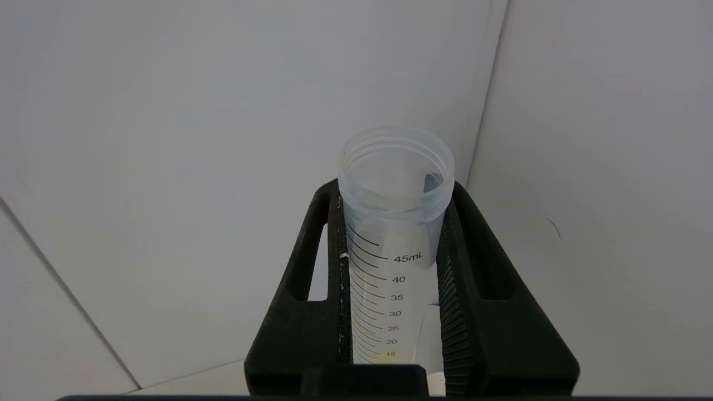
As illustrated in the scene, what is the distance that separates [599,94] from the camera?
24.6 cm

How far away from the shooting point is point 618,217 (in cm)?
25.1

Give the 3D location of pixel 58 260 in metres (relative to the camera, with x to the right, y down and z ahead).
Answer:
(-0.246, 0.046, 0.294)

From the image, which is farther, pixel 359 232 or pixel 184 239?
pixel 184 239

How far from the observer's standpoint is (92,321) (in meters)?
0.340

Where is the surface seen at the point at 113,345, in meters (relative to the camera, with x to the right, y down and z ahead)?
(-0.250, 0.143, 0.367)

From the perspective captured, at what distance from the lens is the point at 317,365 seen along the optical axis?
96mm

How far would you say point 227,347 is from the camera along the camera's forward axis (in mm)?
428

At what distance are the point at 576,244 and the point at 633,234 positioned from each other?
49 mm

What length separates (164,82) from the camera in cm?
24.6

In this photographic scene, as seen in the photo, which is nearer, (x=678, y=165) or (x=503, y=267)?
(x=503, y=267)

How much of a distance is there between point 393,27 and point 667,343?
0.291 meters

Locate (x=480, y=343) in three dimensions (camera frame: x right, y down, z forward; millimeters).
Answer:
(33, 38, 99)

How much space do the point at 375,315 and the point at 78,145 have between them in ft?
0.775

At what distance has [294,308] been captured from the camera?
112 millimetres

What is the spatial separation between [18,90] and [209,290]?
0.221m

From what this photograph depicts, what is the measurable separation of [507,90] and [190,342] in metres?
0.417

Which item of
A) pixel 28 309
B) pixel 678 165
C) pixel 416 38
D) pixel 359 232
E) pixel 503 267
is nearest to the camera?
pixel 503 267

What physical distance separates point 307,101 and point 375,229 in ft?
0.573

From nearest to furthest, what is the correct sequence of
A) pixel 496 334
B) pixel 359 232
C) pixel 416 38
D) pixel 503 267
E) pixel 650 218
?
pixel 496 334, pixel 503 267, pixel 359 232, pixel 650 218, pixel 416 38

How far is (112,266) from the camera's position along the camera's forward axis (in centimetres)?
31.3

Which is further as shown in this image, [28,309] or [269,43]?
[28,309]

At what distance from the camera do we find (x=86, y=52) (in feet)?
0.731
